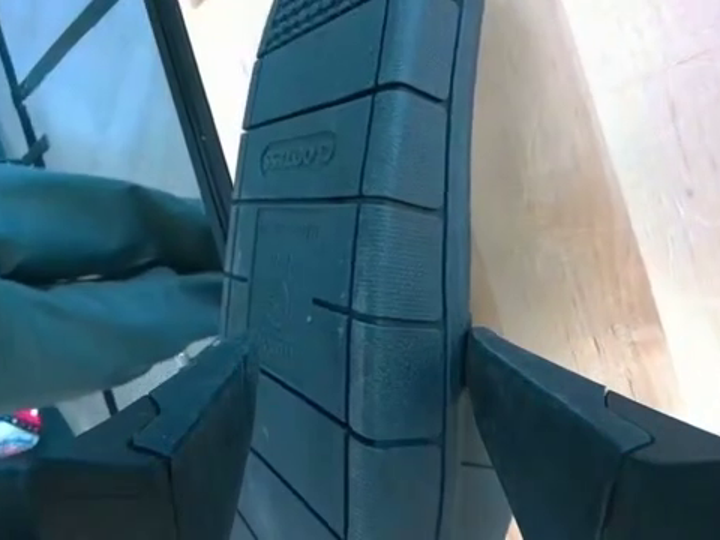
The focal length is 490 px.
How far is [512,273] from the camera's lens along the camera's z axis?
6.40 inches

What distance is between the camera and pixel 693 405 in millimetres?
143

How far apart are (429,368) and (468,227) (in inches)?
1.26

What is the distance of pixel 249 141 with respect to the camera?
0.14 m

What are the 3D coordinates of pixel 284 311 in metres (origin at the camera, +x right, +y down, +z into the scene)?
(-0.019, 0.010, 0.123)

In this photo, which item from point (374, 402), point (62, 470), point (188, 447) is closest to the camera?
point (62, 470)

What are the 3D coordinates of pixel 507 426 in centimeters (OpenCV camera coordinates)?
(2.6, 2.8, 8.8)

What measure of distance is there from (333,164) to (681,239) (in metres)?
0.10

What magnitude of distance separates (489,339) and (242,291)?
0.07 metres

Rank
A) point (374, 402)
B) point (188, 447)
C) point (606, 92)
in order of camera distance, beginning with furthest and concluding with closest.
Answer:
point (606, 92)
point (374, 402)
point (188, 447)

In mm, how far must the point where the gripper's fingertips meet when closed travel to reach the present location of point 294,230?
37

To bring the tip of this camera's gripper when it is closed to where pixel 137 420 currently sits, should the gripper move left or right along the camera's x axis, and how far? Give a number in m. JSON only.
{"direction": "left", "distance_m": 0.032}

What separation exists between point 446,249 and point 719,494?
0.06 meters

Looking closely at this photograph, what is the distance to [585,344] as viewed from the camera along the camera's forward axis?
0.15 m

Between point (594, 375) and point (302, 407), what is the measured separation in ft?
0.31

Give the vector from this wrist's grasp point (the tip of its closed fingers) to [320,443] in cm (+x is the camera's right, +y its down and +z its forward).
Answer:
(-1.2, 2.0, 0.0)

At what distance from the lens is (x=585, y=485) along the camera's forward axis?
0.225ft

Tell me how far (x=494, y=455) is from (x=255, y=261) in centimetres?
7.8

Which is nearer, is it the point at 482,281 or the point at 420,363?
the point at 420,363

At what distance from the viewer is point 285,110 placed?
130 mm

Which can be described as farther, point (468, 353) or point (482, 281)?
point (482, 281)

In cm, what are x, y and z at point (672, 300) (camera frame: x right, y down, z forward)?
(8.7, 0.9, 14.1)

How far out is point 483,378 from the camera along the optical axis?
97 millimetres

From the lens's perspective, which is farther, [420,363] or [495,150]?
[495,150]

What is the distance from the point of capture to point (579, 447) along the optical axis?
0.229 ft

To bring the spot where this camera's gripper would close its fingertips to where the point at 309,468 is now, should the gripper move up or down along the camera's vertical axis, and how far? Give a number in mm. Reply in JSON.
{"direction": "down", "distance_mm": 28}

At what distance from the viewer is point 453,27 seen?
0.11m
